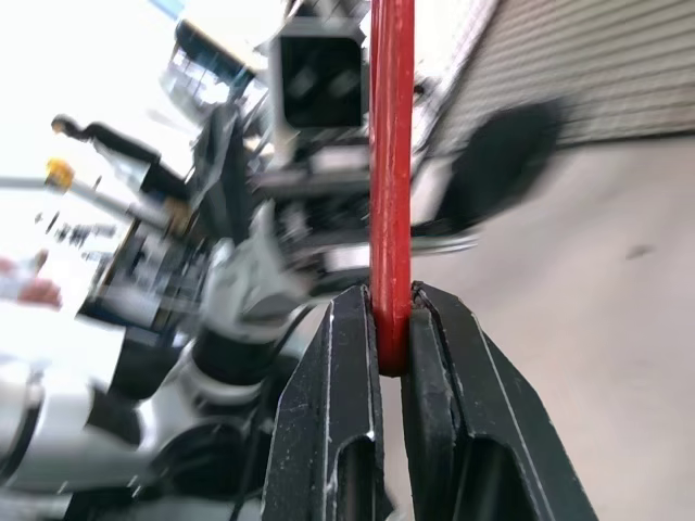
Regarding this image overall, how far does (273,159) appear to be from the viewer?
188mm

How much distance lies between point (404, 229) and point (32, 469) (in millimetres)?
280

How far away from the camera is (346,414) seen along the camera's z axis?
0.203 ft

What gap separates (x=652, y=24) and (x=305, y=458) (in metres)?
0.309

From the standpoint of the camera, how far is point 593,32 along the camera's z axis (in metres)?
0.280

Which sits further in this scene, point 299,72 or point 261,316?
point 261,316

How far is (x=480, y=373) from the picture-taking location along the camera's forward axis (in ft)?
0.218

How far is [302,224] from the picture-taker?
0.549 ft

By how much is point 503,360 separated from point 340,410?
0.028 metres

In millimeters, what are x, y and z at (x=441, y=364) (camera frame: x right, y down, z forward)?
(16, 17, 70)

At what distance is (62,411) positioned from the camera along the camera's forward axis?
0.825ft

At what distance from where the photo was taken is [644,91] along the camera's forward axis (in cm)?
23.0

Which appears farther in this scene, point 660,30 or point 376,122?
point 660,30

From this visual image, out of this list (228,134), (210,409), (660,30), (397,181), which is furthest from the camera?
(210,409)

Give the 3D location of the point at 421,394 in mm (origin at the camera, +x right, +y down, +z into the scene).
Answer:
(12, 20, 65)

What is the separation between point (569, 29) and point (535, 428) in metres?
0.332

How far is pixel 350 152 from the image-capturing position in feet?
0.555

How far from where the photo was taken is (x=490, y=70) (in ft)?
1.173

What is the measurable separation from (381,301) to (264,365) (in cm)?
24.1

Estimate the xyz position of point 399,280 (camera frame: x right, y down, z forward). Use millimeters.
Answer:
(11, 4, 79)

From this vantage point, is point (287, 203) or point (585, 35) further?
point (585, 35)

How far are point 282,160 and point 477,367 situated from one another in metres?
0.145

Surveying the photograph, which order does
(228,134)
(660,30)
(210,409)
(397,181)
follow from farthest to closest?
1. (210,409)
2. (660,30)
3. (228,134)
4. (397,181)
